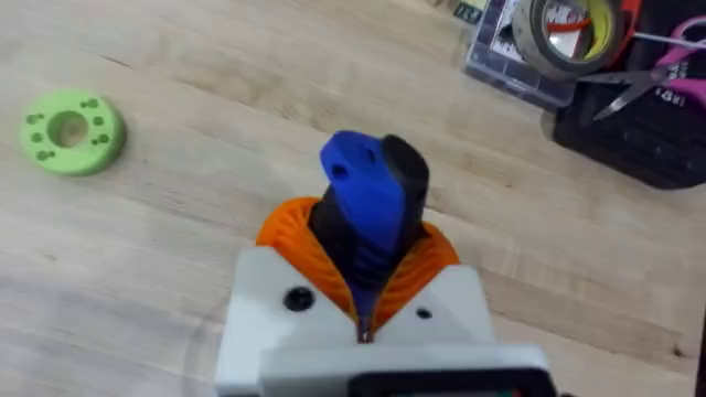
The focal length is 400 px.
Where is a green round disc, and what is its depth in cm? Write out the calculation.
Location: (72, 131)
Endpoints: (72, 89), (72, 174)
Size in pixels = 174 - 89 = 85 px
Physical size ≈ 8.6 cm
Depth = focal length · physical size / size in pixels = 400 · 8.6 / 85 = 40.5 cm
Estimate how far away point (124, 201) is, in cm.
41.3
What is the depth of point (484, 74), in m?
0.464
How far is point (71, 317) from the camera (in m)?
0.391
